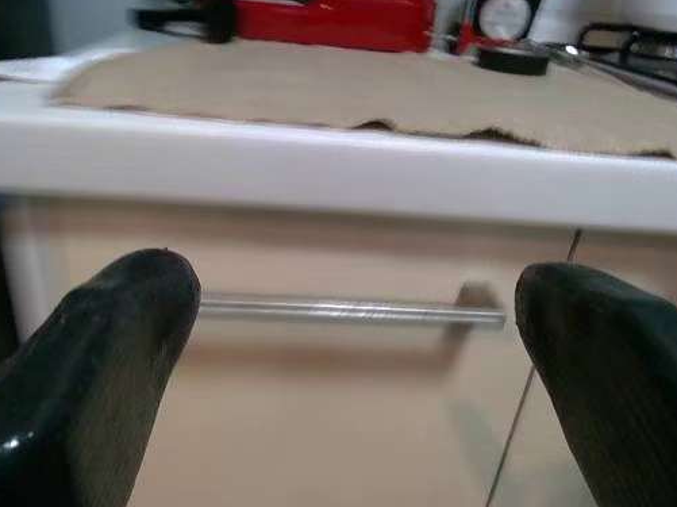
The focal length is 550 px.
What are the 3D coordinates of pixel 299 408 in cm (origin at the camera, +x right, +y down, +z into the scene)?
(-2.5, 9.7, 34.7)

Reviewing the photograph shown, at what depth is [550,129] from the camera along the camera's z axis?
0.29 m

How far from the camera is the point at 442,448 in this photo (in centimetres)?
37.4

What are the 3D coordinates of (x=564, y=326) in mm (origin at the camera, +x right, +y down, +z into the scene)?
(35, 11, 88)

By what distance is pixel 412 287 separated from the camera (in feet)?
1.02

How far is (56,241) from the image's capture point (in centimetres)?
28.0

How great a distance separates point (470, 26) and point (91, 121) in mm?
476

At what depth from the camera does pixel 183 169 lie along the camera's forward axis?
25.7cm

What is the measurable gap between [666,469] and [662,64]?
1.963ft

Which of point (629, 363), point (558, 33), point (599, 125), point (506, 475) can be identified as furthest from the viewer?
point (558, 33)

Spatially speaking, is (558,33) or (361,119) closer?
(361,119)

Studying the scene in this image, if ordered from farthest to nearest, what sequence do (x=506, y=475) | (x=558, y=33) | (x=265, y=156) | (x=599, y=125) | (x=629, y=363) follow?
1. (x=558, y=33)
2. (x=506, y=475)
3. (x=599, y=125)
4. (x=265, y=156)
5. (x=629, y=363)

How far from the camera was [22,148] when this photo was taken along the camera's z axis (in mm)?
246

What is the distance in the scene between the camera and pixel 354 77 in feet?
1.27

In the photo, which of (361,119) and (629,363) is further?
(361,119)

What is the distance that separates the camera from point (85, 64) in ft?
1.10

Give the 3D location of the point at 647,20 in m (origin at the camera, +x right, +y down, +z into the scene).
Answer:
(0.345, -0.259, 0.615)

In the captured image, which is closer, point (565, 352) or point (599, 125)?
point (565, 352)

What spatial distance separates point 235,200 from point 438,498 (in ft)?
0.87

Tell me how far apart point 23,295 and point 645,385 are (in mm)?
310

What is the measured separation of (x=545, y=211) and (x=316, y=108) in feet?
0.42

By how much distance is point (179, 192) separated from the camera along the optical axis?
0.862ft

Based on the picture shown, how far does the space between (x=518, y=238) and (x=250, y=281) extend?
0.480 feet
